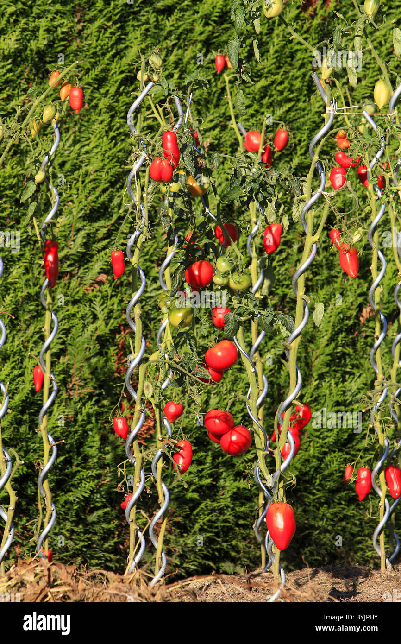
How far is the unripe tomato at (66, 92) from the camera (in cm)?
526.2
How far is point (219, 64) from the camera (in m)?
5.52
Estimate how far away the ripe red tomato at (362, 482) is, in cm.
537.9
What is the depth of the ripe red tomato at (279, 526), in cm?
479.2
